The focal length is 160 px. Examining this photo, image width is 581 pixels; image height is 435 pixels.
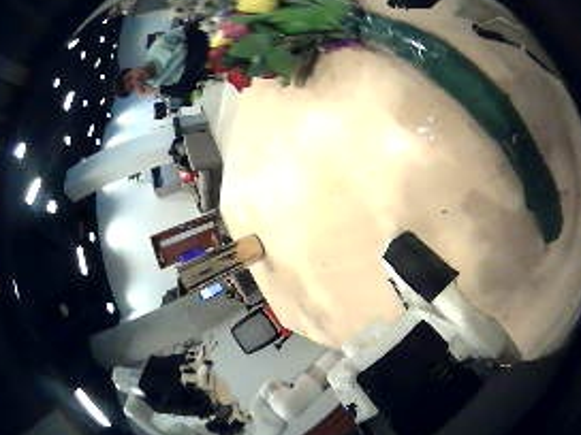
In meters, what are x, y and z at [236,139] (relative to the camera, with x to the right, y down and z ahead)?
(-0.161, -0.226, 0.434)

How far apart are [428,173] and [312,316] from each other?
0.46 m

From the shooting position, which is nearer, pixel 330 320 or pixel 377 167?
pixel 377 167

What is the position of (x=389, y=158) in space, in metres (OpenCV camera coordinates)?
(0.108, -0.065, 0.152)

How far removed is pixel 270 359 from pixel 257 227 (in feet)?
7.12

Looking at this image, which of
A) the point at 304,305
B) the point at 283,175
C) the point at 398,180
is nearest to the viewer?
the point at 398,180

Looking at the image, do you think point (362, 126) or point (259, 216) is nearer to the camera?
point (362, 126)

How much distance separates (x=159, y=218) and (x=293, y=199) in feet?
15.05

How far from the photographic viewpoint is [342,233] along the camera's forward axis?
0.24 metres

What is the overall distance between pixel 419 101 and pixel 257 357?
2.59 meters

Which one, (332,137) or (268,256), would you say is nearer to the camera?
(332,137)

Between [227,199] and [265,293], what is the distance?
46.0 cm

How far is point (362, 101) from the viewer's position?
15.0 centimetres

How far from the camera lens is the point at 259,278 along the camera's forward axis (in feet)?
2.30

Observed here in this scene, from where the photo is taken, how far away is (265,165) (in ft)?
1.16

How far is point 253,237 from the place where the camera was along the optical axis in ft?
1.78

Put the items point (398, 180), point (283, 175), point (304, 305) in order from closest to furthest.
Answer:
point (398, 180) → point (283, 175) → point (304, 305)

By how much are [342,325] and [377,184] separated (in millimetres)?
328

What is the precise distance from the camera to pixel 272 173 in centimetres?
34.2

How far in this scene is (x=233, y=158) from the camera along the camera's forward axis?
0.48 m

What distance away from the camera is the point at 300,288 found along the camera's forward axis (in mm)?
420

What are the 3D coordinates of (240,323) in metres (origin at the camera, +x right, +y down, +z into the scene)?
(-0.649, 1.321, 1.774)

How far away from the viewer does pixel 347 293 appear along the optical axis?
0.28 m
